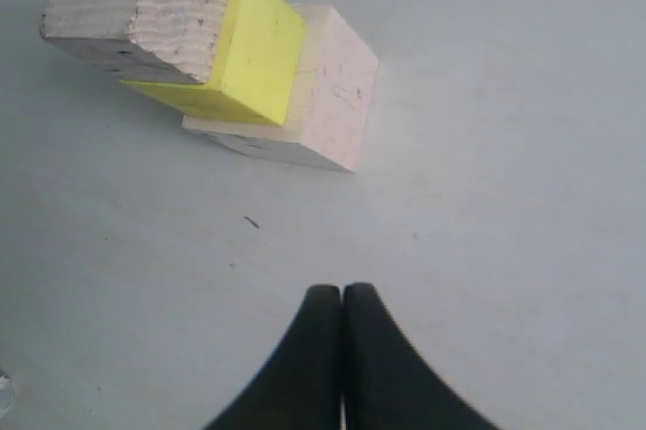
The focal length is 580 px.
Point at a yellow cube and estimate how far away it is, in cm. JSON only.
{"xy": [249, 87], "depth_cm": 27.4}
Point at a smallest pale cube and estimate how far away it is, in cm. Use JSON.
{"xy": [319, 136], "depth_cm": 31.9}
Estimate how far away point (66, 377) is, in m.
0.434
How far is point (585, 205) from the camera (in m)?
0.311
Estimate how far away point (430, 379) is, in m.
0.082
